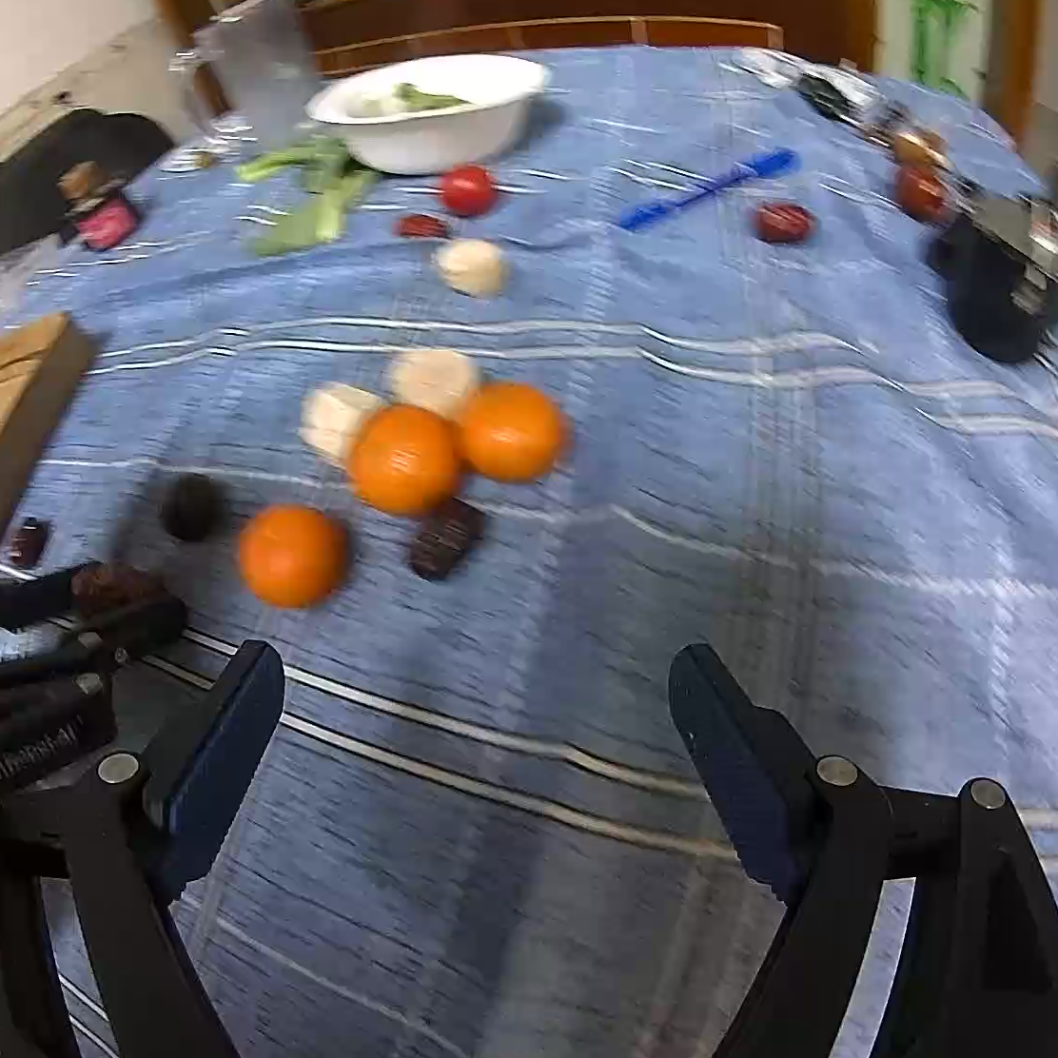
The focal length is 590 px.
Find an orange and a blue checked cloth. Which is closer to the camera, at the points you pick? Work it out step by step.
Orange: at (290, 548), depth ≈ 17.4 cm
Blue checked cloth: at (956, 561), depth ≈ 13.4 cm
Compare the depths: 13.4 < 17.4
Closer: blue checked cloth
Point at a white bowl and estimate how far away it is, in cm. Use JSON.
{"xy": [438, 140], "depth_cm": 29.7}
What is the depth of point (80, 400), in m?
0.30
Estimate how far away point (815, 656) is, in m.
0.14
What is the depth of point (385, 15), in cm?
76.2
